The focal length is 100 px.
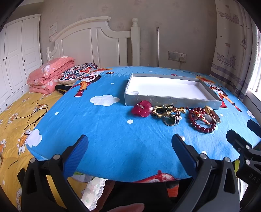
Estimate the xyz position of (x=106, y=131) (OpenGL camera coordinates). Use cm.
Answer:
(-4.6, -4.7, -19.1)

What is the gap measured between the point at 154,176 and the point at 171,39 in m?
0.990

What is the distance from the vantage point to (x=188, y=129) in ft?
0.599

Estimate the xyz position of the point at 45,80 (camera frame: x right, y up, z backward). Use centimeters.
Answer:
(-85.6, 27.0, -72.4)

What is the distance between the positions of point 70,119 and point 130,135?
15.6 cm

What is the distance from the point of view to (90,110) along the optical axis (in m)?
0.246

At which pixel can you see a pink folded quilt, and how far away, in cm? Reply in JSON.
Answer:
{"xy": [49, 75], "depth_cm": 72.2}

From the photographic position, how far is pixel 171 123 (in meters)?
0.197

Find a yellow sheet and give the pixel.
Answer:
(15, 117)

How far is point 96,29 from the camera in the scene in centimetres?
77.7

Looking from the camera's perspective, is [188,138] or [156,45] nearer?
[188,138]

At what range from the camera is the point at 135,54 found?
0.829 meters

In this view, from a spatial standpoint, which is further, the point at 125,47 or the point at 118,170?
the point at 125,47

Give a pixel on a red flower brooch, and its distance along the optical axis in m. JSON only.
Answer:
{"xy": [141, 109], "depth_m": 0.212}

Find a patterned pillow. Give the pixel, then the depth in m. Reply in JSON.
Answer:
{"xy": [78, 73], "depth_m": 0.659}

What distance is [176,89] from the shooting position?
0.325m

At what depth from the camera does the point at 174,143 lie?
0.103 m

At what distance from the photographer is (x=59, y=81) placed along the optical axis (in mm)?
658

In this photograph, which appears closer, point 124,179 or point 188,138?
point 124,179

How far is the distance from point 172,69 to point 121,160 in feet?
1.931

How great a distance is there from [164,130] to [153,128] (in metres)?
0.023
